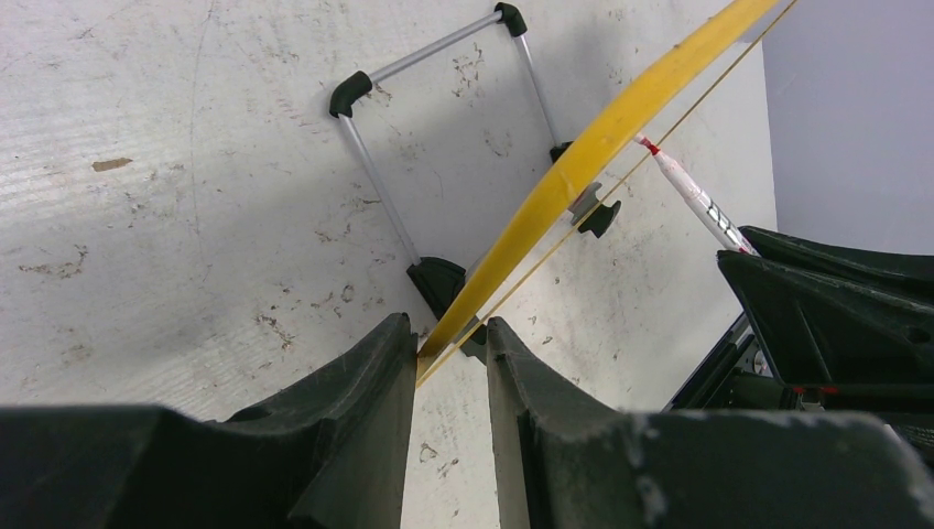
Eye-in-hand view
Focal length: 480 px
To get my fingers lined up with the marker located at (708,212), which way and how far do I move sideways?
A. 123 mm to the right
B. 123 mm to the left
A
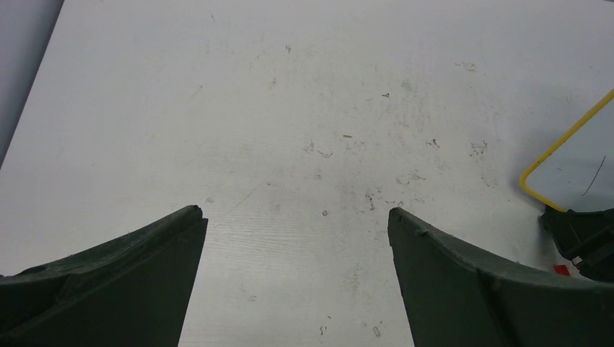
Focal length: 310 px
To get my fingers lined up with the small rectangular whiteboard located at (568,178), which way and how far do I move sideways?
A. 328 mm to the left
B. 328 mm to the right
B
